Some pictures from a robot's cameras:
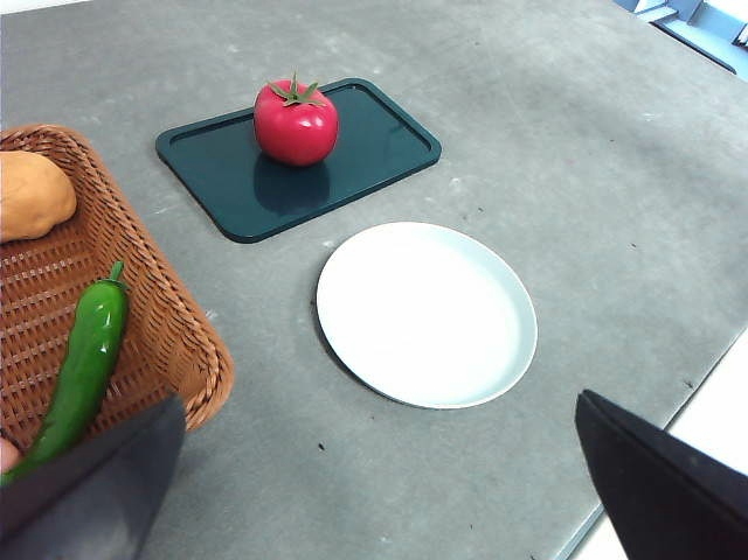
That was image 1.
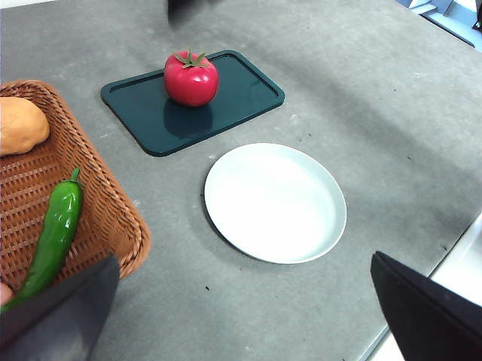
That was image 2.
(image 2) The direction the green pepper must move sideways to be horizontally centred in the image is right.
